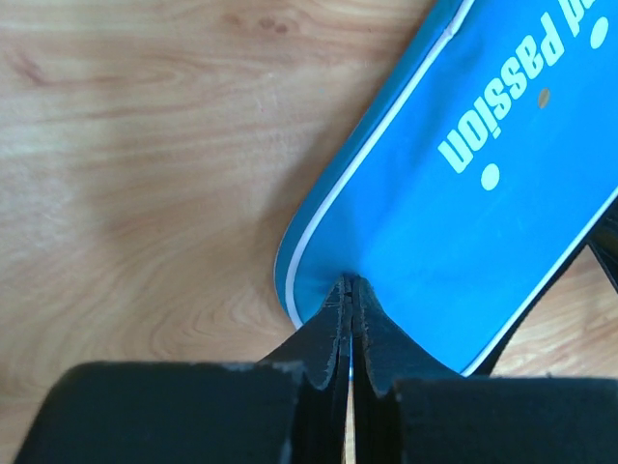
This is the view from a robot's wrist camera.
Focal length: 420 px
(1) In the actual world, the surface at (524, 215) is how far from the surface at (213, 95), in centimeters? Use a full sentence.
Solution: The distance separating the surface at (524, 215) and the surface at (213, 95) is roughly 13.2 cm.
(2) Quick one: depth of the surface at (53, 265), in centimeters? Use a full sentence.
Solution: The camera sees the surface at (53, 265) at a depth of 13.9 cm.
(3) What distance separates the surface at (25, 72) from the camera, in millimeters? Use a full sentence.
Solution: The estimated depth of the surface at (25, 72) from the camera is 125 mm.
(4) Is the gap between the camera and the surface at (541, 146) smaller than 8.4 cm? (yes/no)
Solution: No.
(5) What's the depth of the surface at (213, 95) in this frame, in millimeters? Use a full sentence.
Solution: Looking through the camera, the surface at (213, 95) is about 144 mm away.
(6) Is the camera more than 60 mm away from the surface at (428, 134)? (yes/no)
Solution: Yes.
